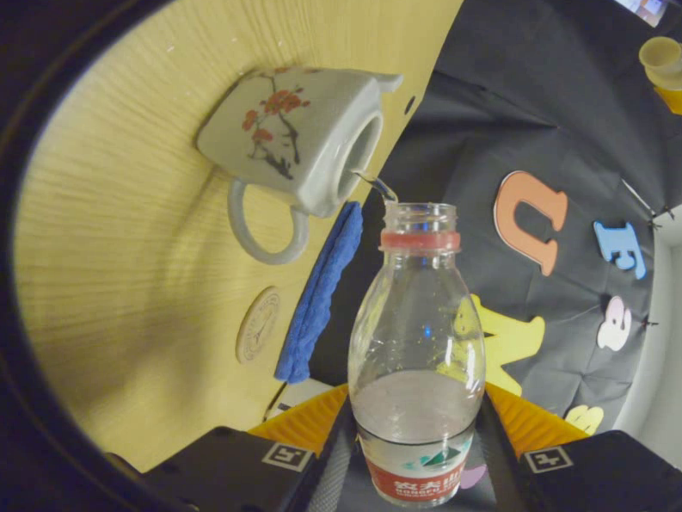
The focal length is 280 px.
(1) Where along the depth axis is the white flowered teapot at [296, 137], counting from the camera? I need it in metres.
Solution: Around 0.101 m.
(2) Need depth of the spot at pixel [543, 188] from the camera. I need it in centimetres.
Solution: Roughly 76.1 cm from the viewpoint.
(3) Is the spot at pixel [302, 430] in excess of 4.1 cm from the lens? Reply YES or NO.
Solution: YES
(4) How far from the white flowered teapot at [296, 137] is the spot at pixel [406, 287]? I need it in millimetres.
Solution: My estimate is 79 mm.
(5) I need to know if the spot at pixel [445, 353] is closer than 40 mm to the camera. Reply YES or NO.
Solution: NO
